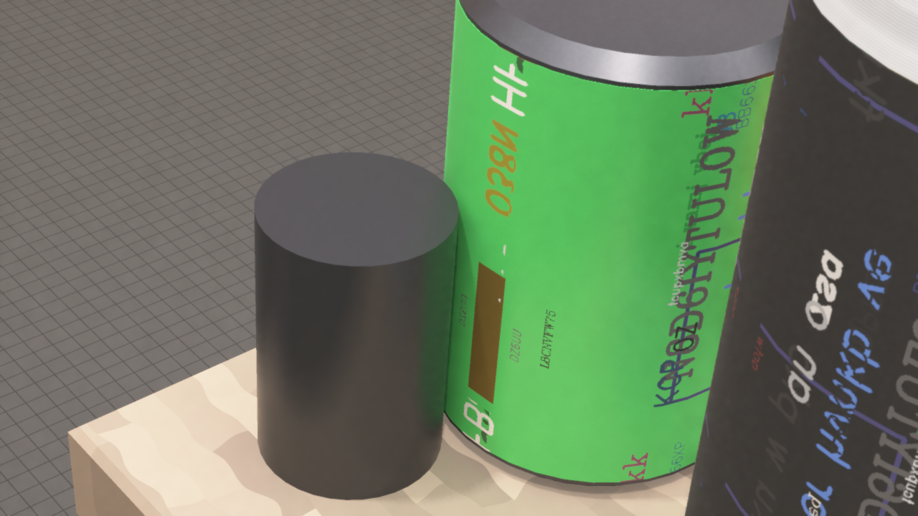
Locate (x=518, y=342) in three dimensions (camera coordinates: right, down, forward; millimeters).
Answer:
(13, 18, 337)

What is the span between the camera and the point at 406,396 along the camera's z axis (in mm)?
338

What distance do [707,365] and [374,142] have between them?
172.6 centimetres

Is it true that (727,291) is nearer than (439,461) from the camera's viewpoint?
Yes

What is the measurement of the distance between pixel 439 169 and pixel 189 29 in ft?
1.624

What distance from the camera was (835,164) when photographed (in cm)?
21.4

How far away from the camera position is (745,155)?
0.310m

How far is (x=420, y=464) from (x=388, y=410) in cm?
2.3

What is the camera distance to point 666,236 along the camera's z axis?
31.4 cm

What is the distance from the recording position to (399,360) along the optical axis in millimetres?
331

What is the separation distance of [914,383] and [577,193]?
10.6cm

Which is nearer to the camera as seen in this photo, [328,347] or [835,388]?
[835,388]

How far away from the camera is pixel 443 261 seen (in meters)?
0.326

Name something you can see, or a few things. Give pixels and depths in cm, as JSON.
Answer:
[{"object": "can", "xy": [598, 223], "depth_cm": 31.3}]

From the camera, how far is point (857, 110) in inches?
8.16

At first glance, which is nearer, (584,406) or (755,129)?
(755,129)

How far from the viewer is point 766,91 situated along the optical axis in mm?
303

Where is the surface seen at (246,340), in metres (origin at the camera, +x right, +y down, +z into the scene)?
(-0.229, 0.089, 1.705)
